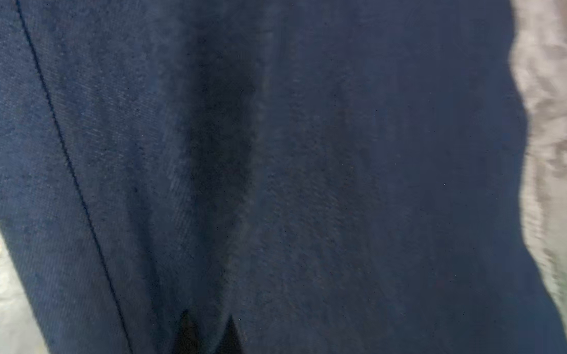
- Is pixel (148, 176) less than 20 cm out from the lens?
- yes
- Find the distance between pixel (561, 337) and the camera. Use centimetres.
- 24.4 cm
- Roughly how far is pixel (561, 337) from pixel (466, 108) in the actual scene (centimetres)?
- 15.1 cm
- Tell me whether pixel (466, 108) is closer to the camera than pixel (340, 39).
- no
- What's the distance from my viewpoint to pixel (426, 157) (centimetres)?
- 16.5 cm
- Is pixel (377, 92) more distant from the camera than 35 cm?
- no
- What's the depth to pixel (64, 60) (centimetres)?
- 8.6 cm
